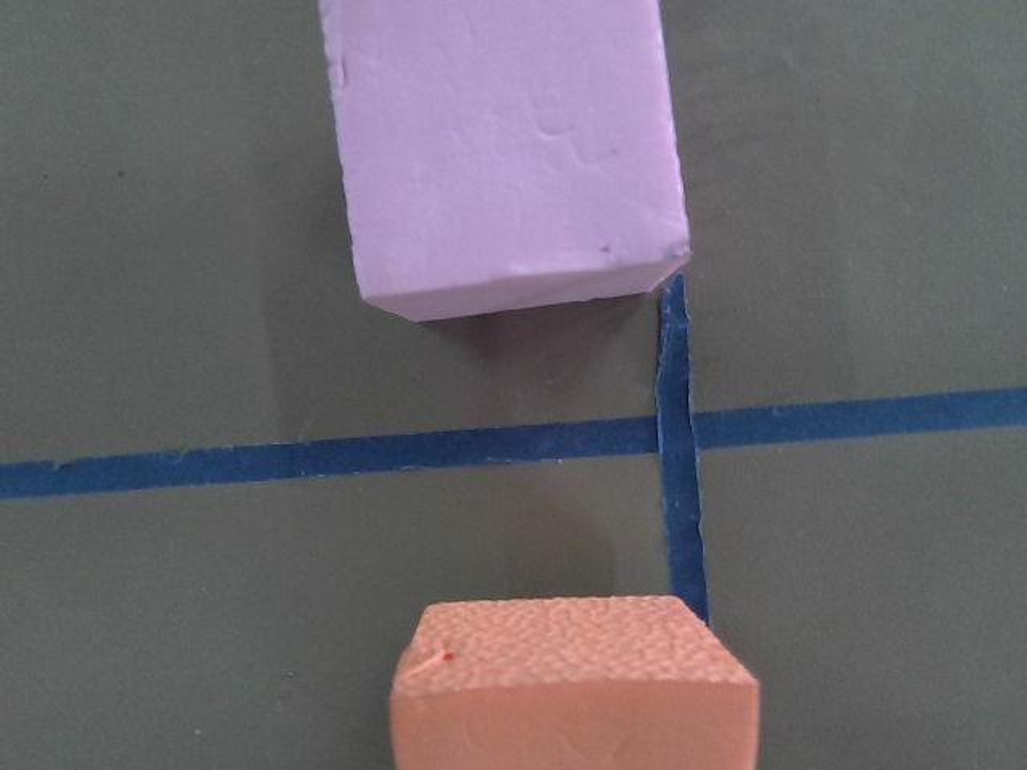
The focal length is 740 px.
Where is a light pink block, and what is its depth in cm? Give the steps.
Pixel: (507, 148)
Edges: (342, 164), (673, 121)
Apparent size = sqrt((673 - 342)^2 + (164 - 121)^2) = 334 px
Real size: about 6.2 cm
Depth = focal length * real size / apparent size = 740 * 6.2 / 334 = 13.7 cm
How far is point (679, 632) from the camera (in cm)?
13.8
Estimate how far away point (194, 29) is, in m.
0.200
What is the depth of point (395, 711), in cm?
12.1
